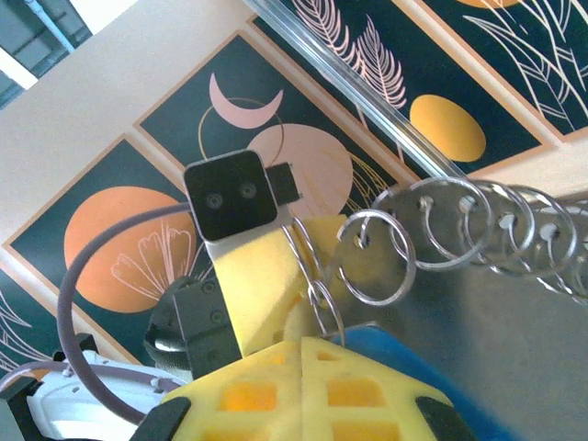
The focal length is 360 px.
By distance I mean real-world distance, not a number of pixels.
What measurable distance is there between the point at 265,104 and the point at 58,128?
436 millimetres

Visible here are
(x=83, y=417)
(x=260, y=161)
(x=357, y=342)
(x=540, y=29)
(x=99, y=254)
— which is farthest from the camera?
(x=99, y=254)

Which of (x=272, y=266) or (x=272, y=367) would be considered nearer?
(x=272, y=367)

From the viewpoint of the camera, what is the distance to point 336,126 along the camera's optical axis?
2.733 feet

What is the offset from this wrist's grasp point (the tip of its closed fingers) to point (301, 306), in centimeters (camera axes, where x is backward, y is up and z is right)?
(-0.5, 1.2, 0.0)

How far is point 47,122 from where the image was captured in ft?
2.43

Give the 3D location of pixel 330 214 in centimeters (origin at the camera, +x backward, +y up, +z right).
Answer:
(-81.3, 2.2, 8.2)

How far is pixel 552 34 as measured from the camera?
467mm

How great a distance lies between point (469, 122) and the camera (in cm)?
68.8

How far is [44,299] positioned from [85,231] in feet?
0.50

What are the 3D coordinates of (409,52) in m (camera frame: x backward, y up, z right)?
(-0.662, 0.315, 0.212)

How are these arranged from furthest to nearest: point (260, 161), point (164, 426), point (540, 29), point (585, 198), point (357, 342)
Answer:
point (585, 198), point (540, 29), point (260, 161), point (357, 342), point (164, 426)

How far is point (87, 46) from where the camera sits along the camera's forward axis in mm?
769

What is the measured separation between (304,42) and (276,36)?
0.07 m

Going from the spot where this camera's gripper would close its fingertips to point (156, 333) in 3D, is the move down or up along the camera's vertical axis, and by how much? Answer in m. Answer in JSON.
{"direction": "down", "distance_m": 0.035}

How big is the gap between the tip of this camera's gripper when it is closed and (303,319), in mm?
10

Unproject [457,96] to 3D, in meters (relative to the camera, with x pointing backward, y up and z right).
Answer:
(-0.660, 0.235, 0.299)

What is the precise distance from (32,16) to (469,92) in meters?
2.84

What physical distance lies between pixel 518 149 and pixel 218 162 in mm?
656

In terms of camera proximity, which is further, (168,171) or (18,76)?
(18,76)

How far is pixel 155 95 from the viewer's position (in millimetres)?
784

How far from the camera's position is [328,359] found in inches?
3.07

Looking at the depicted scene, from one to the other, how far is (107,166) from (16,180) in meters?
0.17

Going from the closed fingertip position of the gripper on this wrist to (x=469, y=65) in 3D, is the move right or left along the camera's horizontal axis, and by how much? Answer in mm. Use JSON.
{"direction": "right", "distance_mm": 288}

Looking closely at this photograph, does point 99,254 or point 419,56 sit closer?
point 419,56

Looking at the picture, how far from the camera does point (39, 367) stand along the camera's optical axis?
0.34 m

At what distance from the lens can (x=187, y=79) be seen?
79.8 cm
